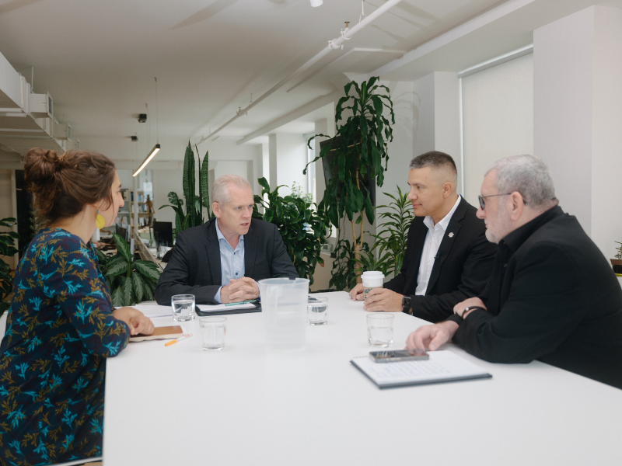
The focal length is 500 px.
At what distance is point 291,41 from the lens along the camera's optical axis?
5.00m

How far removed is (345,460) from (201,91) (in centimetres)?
700

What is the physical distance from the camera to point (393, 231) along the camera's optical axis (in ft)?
16.9

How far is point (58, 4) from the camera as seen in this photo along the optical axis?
12.9 feet

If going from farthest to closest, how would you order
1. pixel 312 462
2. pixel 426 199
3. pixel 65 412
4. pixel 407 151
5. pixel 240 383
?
pixel 407 151 > pixel 426 199 > pixel 65 412 > pixel 240 383 > pixel 312 462

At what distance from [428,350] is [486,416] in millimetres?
477

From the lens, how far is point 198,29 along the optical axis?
455 cm

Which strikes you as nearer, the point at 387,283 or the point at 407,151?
the point at 387,283

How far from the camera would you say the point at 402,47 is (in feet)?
16.8

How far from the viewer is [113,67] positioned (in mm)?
5820

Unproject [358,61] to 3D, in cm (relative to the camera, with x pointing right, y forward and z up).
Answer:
(54, 558, 193)

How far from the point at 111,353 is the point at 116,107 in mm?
7633

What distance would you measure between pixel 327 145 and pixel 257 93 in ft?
8.36

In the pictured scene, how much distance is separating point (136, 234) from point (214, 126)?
9.37 ft

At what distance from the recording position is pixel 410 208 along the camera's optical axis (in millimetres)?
5672

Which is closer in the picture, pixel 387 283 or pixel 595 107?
pixel 387 283

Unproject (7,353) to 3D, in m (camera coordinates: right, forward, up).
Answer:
(-0.91, 1.48, -0.36)

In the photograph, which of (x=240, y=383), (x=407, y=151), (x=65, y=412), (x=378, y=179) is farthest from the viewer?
(x=407, y=151)

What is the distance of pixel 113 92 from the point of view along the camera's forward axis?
711 centimetres

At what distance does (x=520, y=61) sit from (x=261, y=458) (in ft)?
15.9

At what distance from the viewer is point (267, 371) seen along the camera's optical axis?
4.23ft

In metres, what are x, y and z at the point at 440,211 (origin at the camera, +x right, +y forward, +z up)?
(0.70, 2.67, 0.12)
